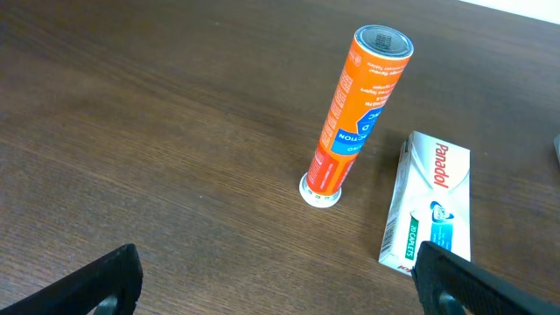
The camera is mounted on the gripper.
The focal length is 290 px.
Given the gripper's current pointing direction, how far ahead of the fingertips is the white Panadol box at (429, 211) in meters? Number only. -> 0.098
Is the closest approach of the TCP's axis to the orange cylindrical tube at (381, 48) within 0.03 meters? (yes/no) -> No
Which way should the end effector shift to line up with the white Panadol box at (429, 211), left or right? -> right
What distance along the pointing axis separates the jaws from the orange cylindrical tube in meters? Number only. -> 0.067
